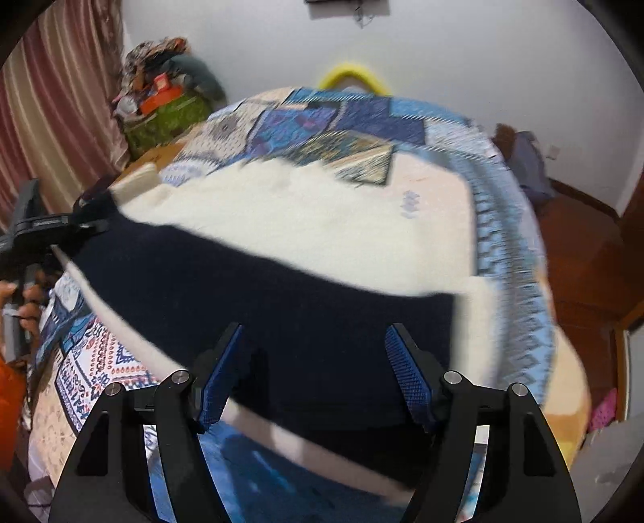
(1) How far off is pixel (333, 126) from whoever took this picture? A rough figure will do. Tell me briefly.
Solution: Looking through the camera, pixel (333, 126) is about 0.49 metres away.
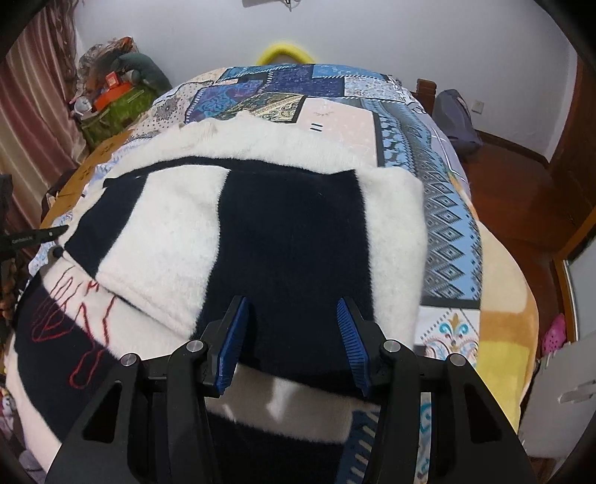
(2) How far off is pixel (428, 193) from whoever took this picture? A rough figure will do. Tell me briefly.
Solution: Looking through the camera, pixel (428, 193) is about 0.16 metres away.
